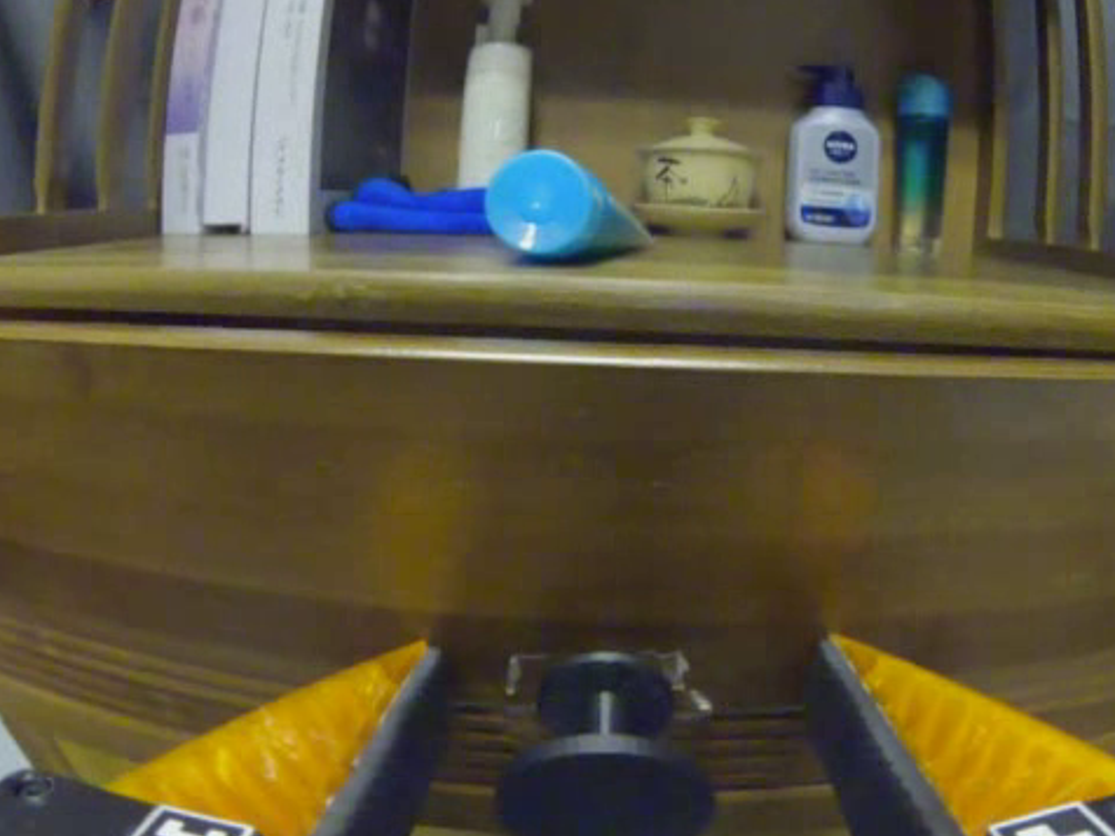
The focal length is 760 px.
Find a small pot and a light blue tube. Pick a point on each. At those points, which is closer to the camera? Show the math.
Small pot: pixel (694, 167), depth ≈ 43.1 cm
Light blue tube: pixel (558, 221), depth ≈ 19.8 cm
Compare the depths: 19.8 < 43.1
Closer: light blue tube
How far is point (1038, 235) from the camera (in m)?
0.42
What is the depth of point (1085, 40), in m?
0.34
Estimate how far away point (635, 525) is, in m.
0.14
